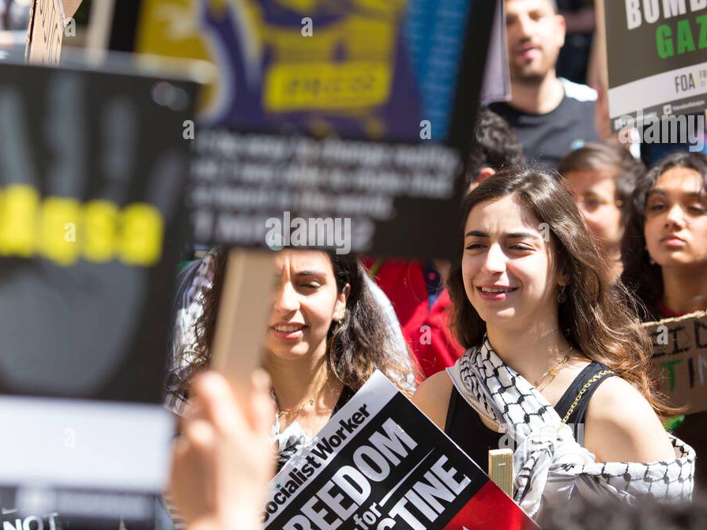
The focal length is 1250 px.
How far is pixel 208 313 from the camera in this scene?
10.5ft

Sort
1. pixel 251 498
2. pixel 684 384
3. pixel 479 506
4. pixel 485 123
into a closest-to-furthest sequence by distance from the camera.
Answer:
pixel 251 498 → pixel 479 506 → pixel 684 384 → pixel 485 123

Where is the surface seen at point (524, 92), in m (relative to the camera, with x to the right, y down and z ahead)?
(0.62, -0.62, 4.54)

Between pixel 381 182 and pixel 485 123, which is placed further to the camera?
pixel 485 123

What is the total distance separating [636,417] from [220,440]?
1.43 metres

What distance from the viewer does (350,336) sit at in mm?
3171

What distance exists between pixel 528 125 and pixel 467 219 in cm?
160

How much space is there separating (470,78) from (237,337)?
0.51 meters

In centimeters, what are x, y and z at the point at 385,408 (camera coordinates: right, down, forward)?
(6, 29, 254)

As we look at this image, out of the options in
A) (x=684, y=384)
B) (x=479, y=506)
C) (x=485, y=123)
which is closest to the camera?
(x=479, y=506)

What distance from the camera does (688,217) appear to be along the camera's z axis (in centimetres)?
364

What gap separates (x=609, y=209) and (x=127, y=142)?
2576 mm

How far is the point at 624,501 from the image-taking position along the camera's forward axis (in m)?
2.57

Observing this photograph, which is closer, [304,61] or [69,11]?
[304,61]

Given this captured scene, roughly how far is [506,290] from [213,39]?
1.36 metres

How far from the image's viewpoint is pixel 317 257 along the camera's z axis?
312cm

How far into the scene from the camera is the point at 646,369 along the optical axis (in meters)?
3.23

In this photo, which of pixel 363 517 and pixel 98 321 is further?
pixel 363 517

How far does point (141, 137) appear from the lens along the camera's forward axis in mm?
1678

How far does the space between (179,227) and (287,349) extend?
139 cm

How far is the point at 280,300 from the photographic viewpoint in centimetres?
305

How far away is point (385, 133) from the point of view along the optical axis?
1720 mm

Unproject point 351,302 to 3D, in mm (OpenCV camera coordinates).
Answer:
(-6, 98, 3248)
